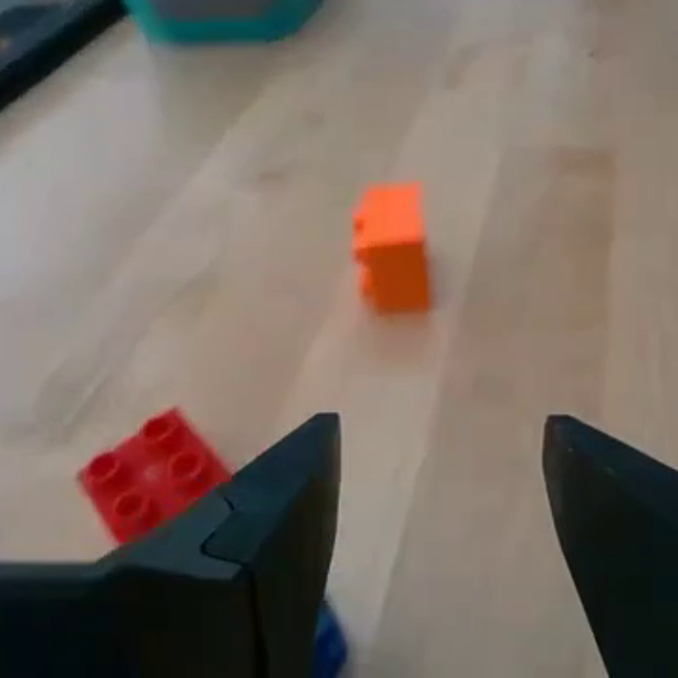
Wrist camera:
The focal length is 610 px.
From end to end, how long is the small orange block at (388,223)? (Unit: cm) 4.4 cm
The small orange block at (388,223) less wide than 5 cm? Yes
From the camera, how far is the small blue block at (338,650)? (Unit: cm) 13.6 cm
